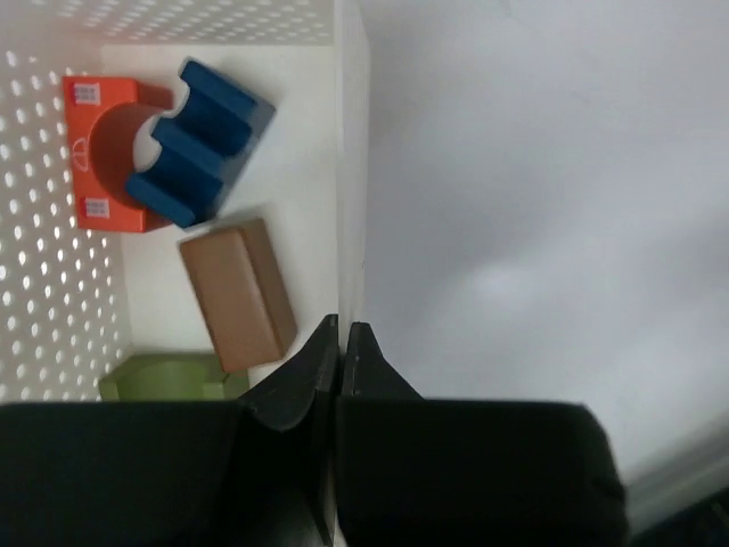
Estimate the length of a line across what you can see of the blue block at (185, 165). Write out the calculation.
Real span ≈ 6.2 cm
Edges: (159, 213), (233, 82)
Span in pixels = √((233 − 159)² + (213 − 82)²) = 150 px
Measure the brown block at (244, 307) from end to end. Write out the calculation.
Real span ≈ 6.4 cm
Edges: (220, 231), (262, 363)
Span in pixels = √((262 − 220)² + (363 − 231)²) = 139 px
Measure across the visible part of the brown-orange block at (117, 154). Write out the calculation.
Real span ≈ 6.2 cm
Edges: (117, 78), (117, 230)
Span in pixels = 230 − 78 = 152 px
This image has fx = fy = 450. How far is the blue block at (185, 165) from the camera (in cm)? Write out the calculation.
Distance from the camera = focal length × real span ÷ span in pixels = 450 × 6.2 ÷ 150 = 18.6 cm
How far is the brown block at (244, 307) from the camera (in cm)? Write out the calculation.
Distance from the camera = focal length × real span ÷ span in pixels = 450 × 6.4 ÷ 139 = 20.7 cm
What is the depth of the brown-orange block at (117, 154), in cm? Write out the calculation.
Distance from the camera = focal length × real span ÷ span in pixels = 450 × 6.2 ÷ 152 = 18.4 cm
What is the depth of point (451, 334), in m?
0.280
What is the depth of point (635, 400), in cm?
33.2
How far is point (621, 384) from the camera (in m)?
0.325
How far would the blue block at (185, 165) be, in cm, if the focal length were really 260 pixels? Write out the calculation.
Distance from the camera = focal length × real span ÷ span in pixels = 260 × 6.2 ÷ 150 = 10.7 cm
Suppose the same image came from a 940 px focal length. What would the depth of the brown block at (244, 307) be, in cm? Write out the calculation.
Distance from the camera = focal length × real span ÷ span in pixels = 940 × 6.4 ÷ 139 = 43.3 cm
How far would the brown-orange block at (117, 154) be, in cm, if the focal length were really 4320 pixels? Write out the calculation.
Distance from the camera = focal length × real span ÷ span in pixels = 4320 × 6.2 ÷ 152 = 176.2 cm
